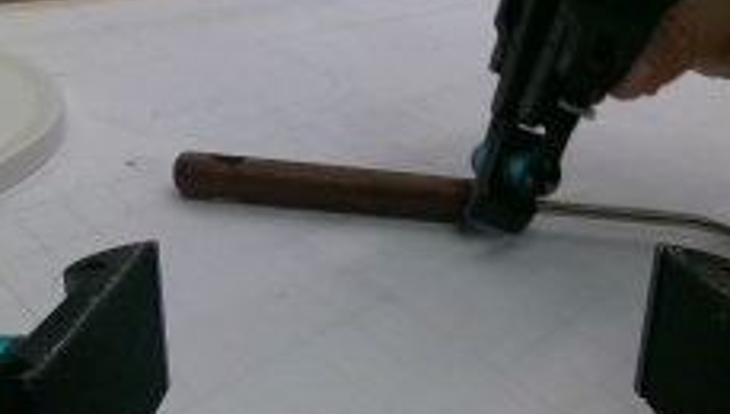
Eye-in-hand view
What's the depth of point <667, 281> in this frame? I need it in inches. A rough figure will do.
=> 4 inches.
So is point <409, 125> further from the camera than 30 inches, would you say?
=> No.
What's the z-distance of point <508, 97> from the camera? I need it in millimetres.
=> 279 millimetres.
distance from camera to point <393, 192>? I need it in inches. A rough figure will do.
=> 11 inches.
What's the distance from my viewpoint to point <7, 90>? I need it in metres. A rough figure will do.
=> 0.34 metres.
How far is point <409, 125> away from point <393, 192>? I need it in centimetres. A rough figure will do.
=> 11 centimetres.
